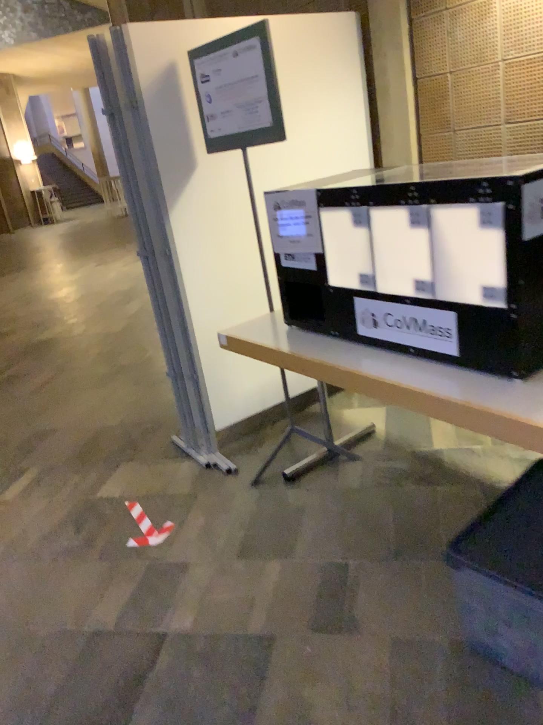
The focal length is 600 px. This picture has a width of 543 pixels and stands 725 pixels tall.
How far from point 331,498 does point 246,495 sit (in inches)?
15.1

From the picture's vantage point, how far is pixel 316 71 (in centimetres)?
284

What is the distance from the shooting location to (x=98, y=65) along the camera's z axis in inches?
100

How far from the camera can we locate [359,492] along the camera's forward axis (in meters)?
2.53

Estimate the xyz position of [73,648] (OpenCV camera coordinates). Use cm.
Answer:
(-64, 96, 195)

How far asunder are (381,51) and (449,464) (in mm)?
1977

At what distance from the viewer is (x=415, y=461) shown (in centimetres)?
268

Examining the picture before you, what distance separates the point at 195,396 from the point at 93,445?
96 cm

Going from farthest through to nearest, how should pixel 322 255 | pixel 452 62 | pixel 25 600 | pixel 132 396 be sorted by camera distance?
pixel 132 396, pixel 452 62, pixel 25 600, pixel 322 255

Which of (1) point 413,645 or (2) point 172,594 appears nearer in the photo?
(1) point 413,645

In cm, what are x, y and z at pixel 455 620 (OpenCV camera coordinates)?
(56, 80, 180)

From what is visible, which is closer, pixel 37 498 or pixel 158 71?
pixel 158 71

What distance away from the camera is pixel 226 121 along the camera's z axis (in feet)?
7.57

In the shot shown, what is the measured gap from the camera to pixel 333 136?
2967 mm

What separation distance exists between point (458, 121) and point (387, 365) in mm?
1498

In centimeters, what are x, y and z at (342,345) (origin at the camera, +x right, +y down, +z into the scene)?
(25, -3, 204)

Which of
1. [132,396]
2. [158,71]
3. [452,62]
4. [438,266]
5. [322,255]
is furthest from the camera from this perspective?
[132,396]

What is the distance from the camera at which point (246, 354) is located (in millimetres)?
2258

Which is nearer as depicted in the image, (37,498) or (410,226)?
(410,226)

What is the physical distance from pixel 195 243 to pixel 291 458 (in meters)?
1.11

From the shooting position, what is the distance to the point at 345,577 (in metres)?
2.05

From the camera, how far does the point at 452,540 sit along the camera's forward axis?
164 cm

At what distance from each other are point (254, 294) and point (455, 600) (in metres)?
1.64
